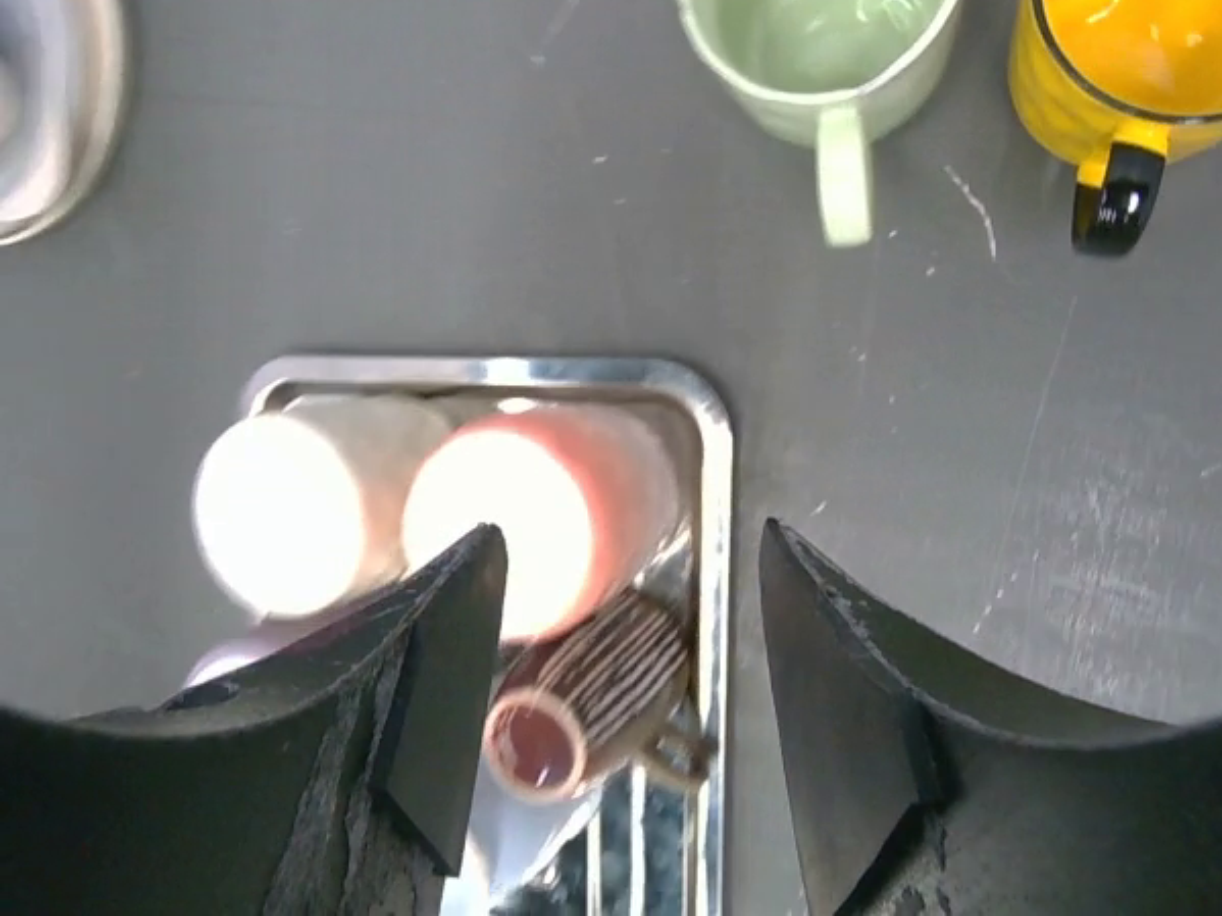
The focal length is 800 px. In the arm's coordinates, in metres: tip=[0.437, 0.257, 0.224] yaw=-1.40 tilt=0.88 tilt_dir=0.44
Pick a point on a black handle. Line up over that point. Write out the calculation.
Black handle: pixel (1112, 213)
Spot straight below the gripper: (785, 463)
Offset right in the picture ≈ 0.107 m
Offset up in the picture ≈ 0.083 m
Picture right, in the arm's axes = (cos(yaw), sin(yaw)) = (cos(-1.40), sin(-1.40)) = (0.170, -0.985)
Picture up, in the arm's axes = (-sin(yaw), cos(yaw)) = (0.985, 0.170)
Move = offset right * picture right + offset up * picture up = 0.107 * (0.170, -0.985) + 0.083 * (0.985, 0.170) = (0.100, -0.091) m
Target = tip + move = (0.437, 0.257) + (0.100, -0.091) = (0.537, 0.166) m
Length of the move = sqrt(0.100^2 + (-0.091)^2) = 0.135 m
Lined up to begin with (within 0.02 m)? 0.135 >= 0.02, so no
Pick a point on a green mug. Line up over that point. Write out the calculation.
Green mug: pixel (827, 33)
Spot straight below the gripper: (785, 463)
Offset right in the picture ≈ 0.017 m
Offset up in the picture ≈ 0.176 m
Picture right, in the arm's axes = (cos(yaw), sin(yaw)) = (cos(-1.40), sin(-1.40)) = (0.170, -0.985)
Picture up, in the arm's axes = (-sin(yaw), cos(yaw)) = (0.985, 0.170)
Move = offset right * picture right + offset up * picture up = 0.017 * (0.170, -0.985) + 0.176 * (0.985, 0.170) = (0.176, 0.013) m
Target = tip + move = (0.437, 0.257) + (0.176, 0.013) = (0.613, 0.270) m
Length of the move = sqrt(0.176^2 + 0.013^2) = 0.176 m
Lined up to begin with (within 0.02 m)? 0.176 >= 0.02, so no
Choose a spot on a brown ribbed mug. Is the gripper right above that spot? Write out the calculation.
Brown ribbed mug: pixel (586, 702)
Spot straight below the gripper: (785, 463)
Offset right in the picture ≈ -0.060 m
Offset up in the picture ≈ -0.083 m
Picture right, in the arm's axes = (cos(yaw), sin(yaw)) = (cos(-1.40), sin(-1.40)) = (0.170, -0.985)
Picture up, in the arm's axes = (-sin(yaw), cos(yaw)) = (0.985, 0.170)
Move = offset right * picture right + offset up * picture up = -0.060 * (0.170, -0.985) + (-0.083) * (0.985, 0.170) = (-0.092, 0.045) m
Target = tip + move = (0.437, 0.257) + (-0.092, 0.045) = (0.345, 0.302) m
Length of the move = sqrt((-0.092)^2 + 0.045^2) = 0.102 m
Lined up (within 0.02 m)? 0.102 >= 0.02, so no
